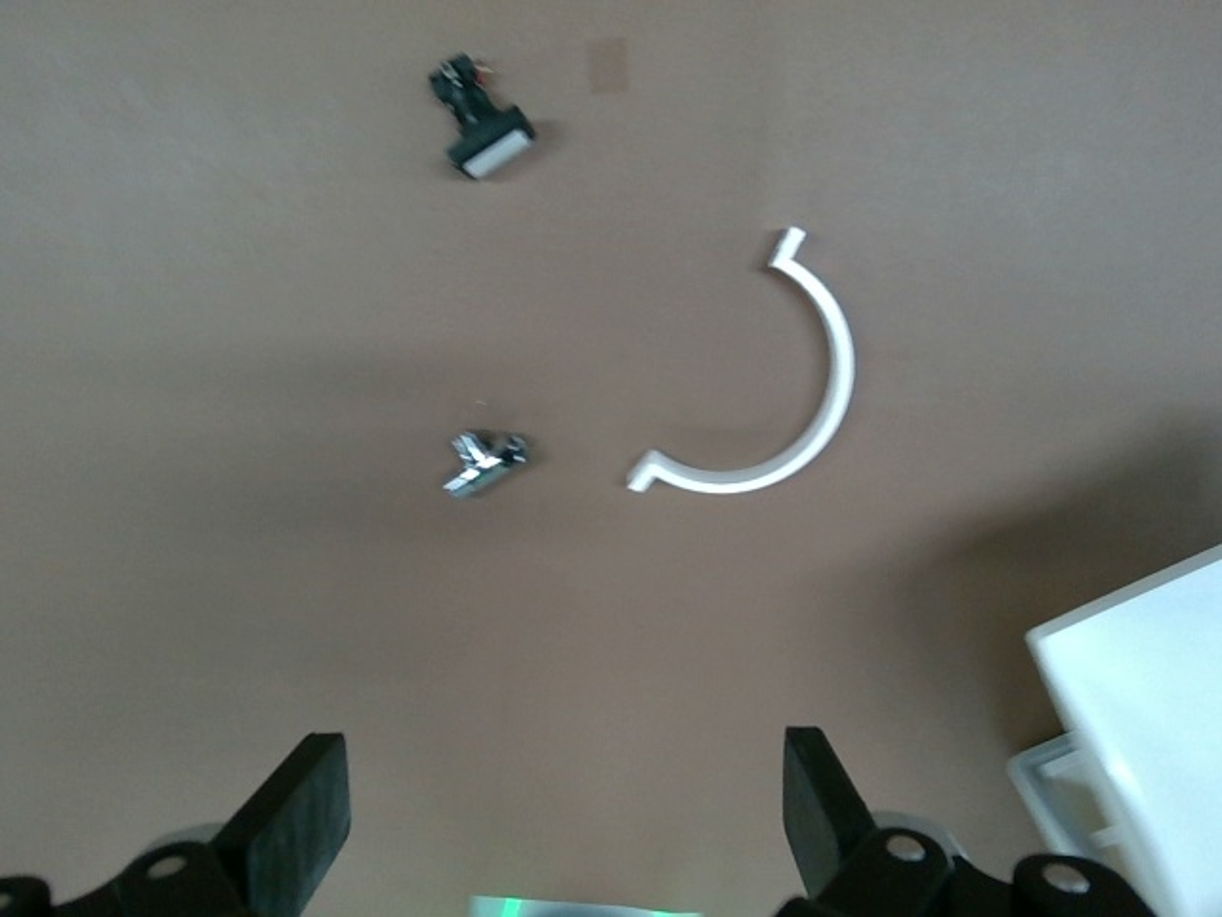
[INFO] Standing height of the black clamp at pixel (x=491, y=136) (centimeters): 3
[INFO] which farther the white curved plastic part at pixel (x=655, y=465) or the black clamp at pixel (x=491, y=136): white curved plastic part
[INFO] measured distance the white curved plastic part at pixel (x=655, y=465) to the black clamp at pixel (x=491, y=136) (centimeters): 22
